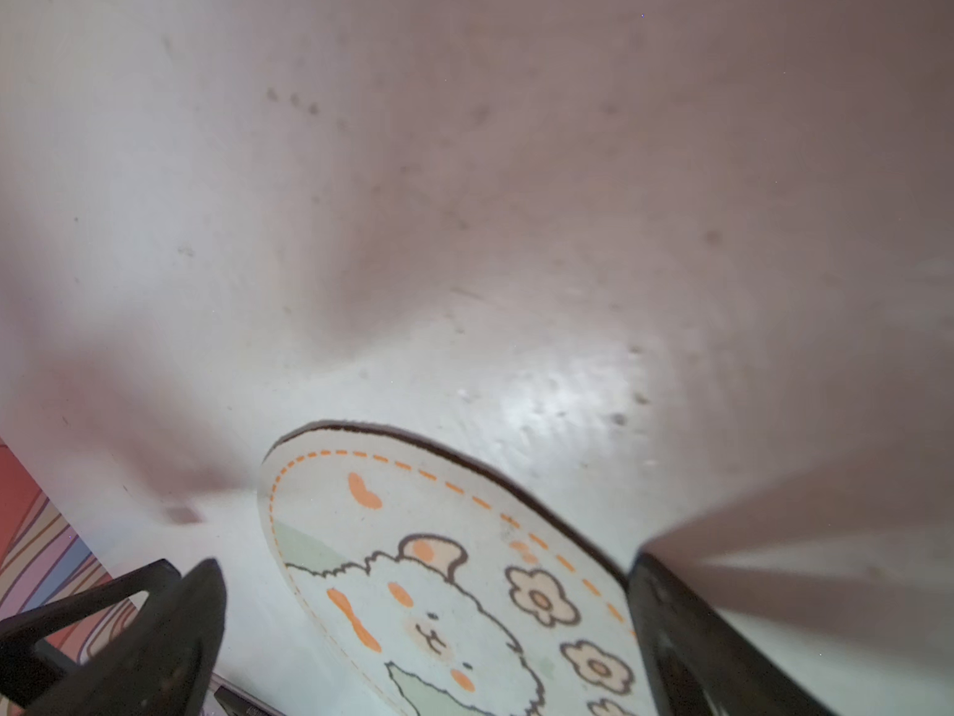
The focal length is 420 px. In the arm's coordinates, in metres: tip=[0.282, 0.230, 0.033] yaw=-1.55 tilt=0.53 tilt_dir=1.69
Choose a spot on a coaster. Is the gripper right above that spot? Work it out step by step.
Coaster: at (464, 601)
Going straight down, the gripper lands at: (484, 500)
Gap right in the image: about -0.004 m
Gap up in the image: about -0.050 m
Image right, in the arm's axes = (cos(yaw), sin(yaw)) = (cos(-1.55), sin(-1.55)) = (0.021, -1.000)
Image up, in the arm's axes = (-sin(yaw), cos(yaw)) = (1.000, 0.021)
Move = gap right * image right + gap up * image up = -0.004 * (0.021, -1.000) + (-0.050) * (1.000, 0.021) = (-0.050, 0.003) m
Goal = tip + move = (0.282, 0.230) + (-0.050, 0.003) = (0.232, 0.233) m
Distance to move = sqrt((-0.050)^2 + 0.003^2) = 0.050 m
Lined up (within 0.02 m)? 0.050 >= 0.02, so no
